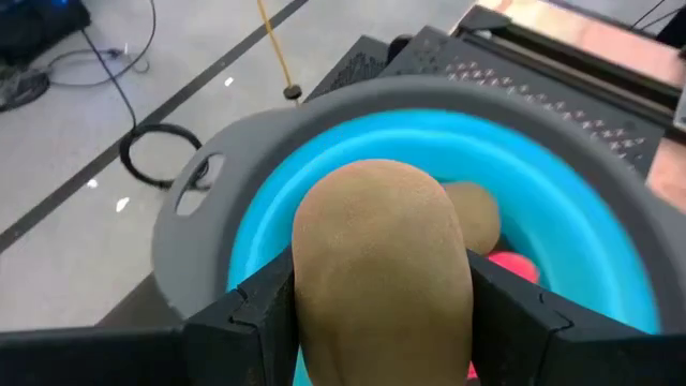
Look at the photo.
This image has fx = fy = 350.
The spot at x=269, y=354 — depth (meters)? Answer in JSON. Answer: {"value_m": 0.06}
Which is the far one, the spot at x=123, y=130 or the spot at x=40, y=264? Answer in JSON. Answer: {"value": "spot at x=123, y=130"}
Camera distance of the spot at x=66, y=91 (meters)? Answer in JSON. Answer: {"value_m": 1.62}
Which object has the greater depth, the spot at x=252, y=312 or the spot at x=164, y=150? Answer in JSON. Answer: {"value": "spot at x=164, y=150"}
What's the distance to the spot at x=133, y=34 from the camera position (meters)? Answer in JSON. Answer: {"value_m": 1.80}
